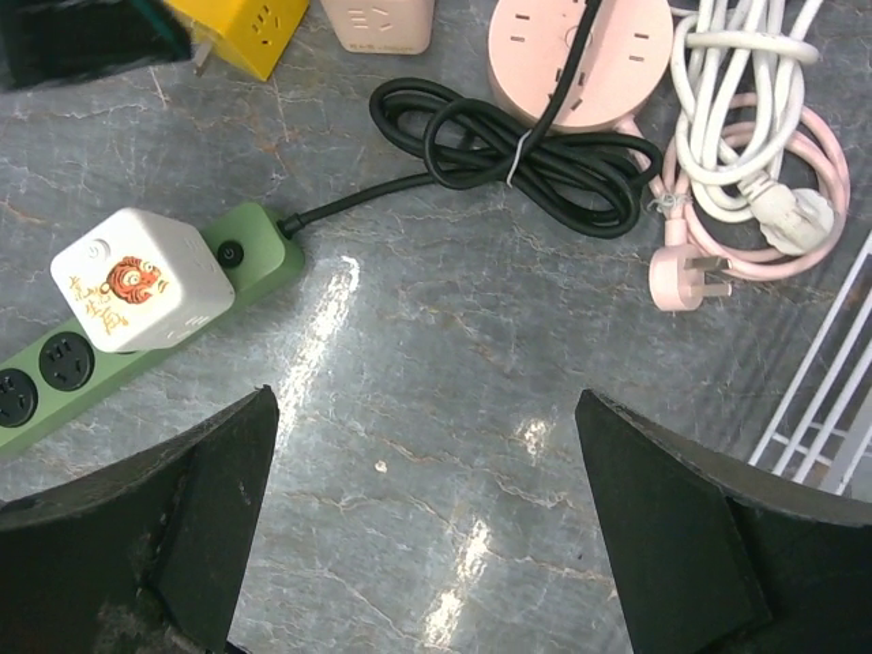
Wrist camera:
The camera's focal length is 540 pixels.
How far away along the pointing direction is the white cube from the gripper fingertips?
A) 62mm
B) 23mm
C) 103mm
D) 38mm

C

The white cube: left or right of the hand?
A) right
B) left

B

